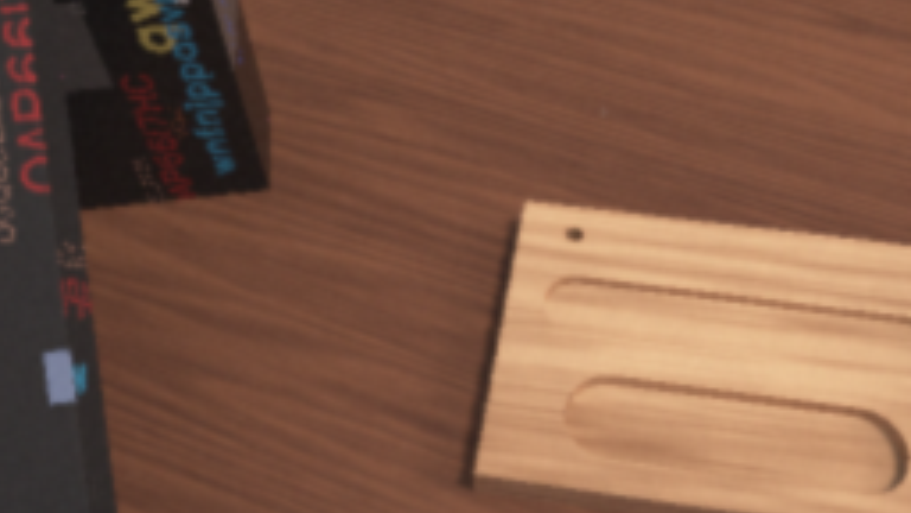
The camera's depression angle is 52°.
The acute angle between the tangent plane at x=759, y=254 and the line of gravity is 90°.
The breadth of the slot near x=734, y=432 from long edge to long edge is 2.5 cm.
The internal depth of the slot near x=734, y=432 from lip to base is 0.5 cm.
